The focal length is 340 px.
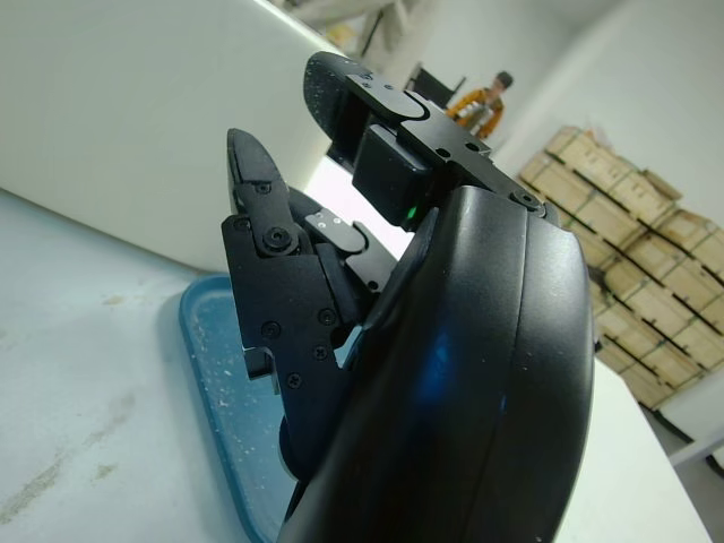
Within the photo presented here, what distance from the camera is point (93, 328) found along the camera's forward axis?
0.187m

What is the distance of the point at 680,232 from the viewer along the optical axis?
2.671 meters

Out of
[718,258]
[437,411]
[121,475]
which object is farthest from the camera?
[718,258]

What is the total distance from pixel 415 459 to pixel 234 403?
178 mm

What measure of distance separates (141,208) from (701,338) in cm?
391.6

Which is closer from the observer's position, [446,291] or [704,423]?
[446,291]

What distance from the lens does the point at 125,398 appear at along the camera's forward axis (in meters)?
0.172

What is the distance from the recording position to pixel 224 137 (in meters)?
0.206

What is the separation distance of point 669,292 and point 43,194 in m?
3.812

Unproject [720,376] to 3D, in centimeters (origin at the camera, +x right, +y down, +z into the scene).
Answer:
(301.3, 89.9, 265.0)

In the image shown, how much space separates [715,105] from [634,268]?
4.767ft

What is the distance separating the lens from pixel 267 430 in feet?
0.657

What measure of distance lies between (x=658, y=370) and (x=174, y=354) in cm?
393.5

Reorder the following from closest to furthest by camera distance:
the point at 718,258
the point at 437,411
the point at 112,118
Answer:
the point at 437,411
the point at 112,118
the point at 718,258

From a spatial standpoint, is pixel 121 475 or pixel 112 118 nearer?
pixel 121 475

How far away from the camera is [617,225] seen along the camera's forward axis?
2925mm

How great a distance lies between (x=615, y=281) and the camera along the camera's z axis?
3.015 meters

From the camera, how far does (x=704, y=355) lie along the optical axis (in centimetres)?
268.1

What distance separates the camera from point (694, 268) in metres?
2.636

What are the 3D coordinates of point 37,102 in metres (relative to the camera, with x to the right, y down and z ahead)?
(-0.174, -0.091, 0.185)

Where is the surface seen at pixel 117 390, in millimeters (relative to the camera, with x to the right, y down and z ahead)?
(-119, 64, 172)

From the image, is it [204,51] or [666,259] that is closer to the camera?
[204,51]

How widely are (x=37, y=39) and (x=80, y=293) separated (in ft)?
0.449
